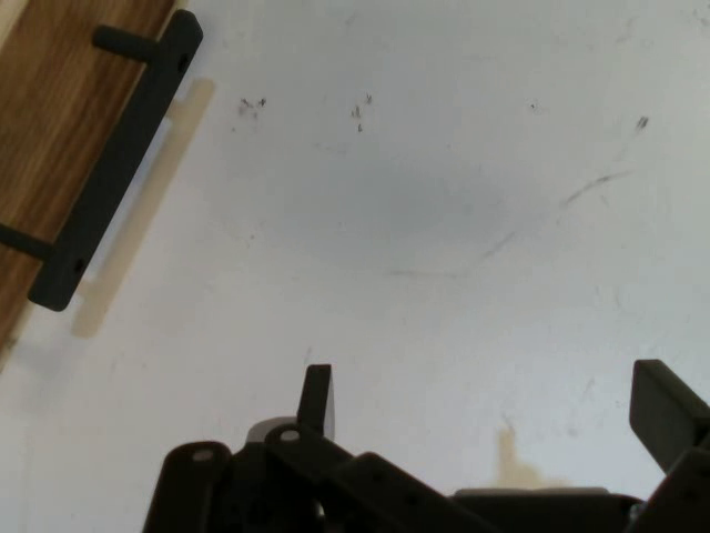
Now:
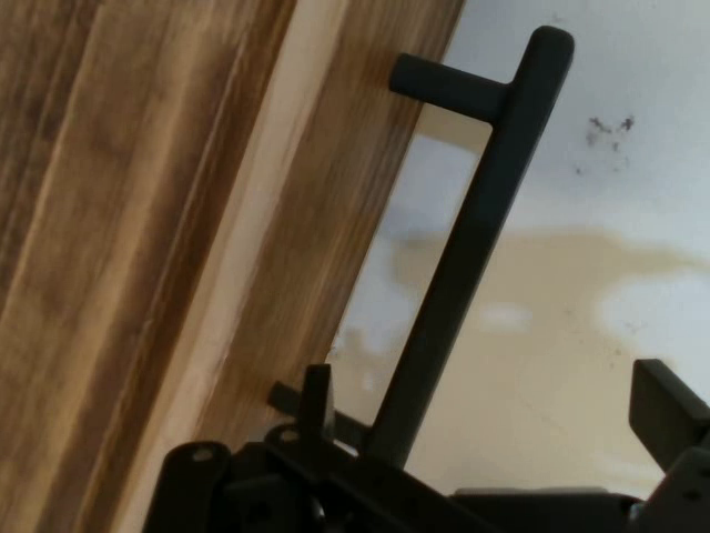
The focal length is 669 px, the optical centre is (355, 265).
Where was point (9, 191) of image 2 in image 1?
out of view
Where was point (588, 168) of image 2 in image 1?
[239, 127]
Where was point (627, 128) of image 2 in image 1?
[262, 104]
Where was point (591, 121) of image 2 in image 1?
[242, 101]
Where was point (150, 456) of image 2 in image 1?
out of view
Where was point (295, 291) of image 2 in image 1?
[11, 149]
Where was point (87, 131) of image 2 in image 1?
out of view
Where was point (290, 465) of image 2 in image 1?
on the gripper
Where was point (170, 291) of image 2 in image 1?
out of view
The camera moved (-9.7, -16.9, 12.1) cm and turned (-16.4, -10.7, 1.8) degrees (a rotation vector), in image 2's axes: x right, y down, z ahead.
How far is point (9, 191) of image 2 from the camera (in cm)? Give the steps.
In image 1: out of view, so can't triangulate
Depth ≈ 20.2 cm
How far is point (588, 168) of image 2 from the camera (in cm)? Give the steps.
In image 1: (239, 127)
Lens distortion: small
With the camera's turn undone = (239, 127) rotated by (16.4, 10.7, -1.8) degrees = (352, -85)
Shift in y = -85 − 168 = -253 px
Pixels from centre = -85 − 265 = -350 px
Depth = (focal length × move down − pixels from centre × move ahead) / shift = (669 × (-16.9) − (-350) × 12.1) / (-253) = (-11306.1 − (-4235)) / (-253) = -7071.1 / (-253) = 27.9 cm
